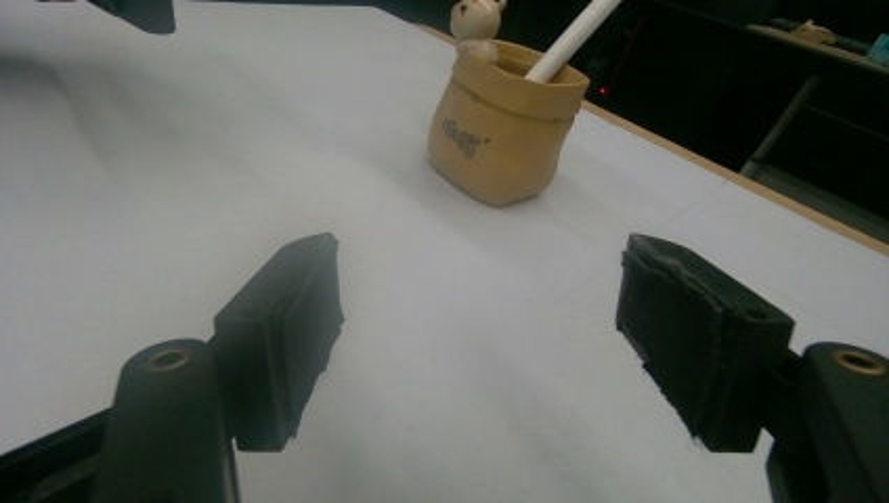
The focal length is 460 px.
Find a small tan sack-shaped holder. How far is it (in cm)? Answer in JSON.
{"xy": [504, 116], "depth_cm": 24.4}
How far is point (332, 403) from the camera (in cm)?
15.2
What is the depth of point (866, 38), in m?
1.18
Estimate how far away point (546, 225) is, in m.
0.27
